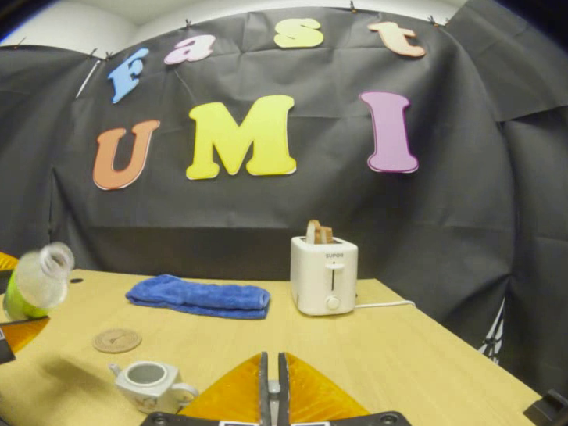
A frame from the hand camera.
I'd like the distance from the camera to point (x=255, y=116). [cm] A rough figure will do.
76 cm
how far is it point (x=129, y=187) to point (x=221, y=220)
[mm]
405 mm
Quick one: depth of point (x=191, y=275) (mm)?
749 mm
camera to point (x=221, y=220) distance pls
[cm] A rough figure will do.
74 cm
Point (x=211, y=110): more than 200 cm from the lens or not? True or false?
false
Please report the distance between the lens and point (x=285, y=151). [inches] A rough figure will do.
29 in
